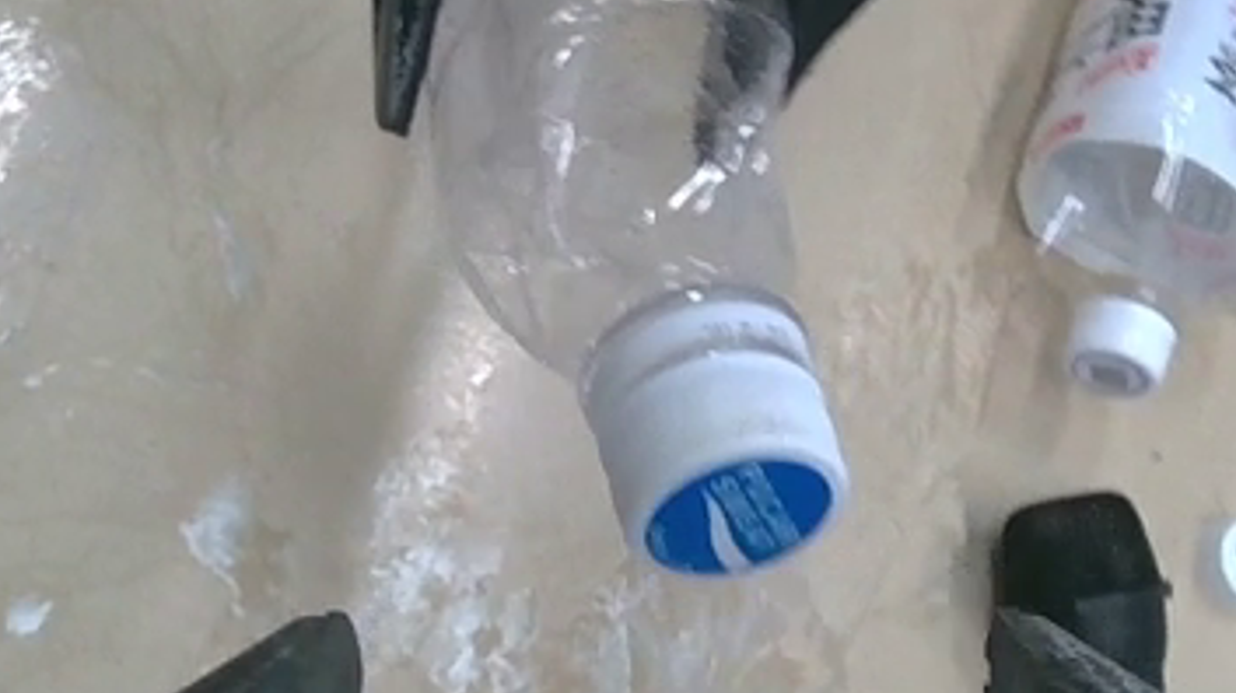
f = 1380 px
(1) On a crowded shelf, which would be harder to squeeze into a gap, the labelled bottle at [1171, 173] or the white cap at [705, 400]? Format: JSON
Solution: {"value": "the labelled bottle"}
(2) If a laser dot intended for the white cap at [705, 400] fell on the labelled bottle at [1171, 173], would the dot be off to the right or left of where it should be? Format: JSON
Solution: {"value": "right"}
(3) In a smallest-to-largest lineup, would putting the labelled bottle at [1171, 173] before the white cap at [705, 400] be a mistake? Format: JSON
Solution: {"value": "yes"}
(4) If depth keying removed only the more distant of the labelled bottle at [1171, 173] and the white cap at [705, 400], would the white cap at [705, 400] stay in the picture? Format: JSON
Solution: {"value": "yes"}
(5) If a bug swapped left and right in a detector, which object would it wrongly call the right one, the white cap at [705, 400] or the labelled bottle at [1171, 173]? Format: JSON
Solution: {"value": "the white cap"}
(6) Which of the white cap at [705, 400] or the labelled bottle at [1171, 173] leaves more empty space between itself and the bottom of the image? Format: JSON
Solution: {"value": "the labelled bottle"}
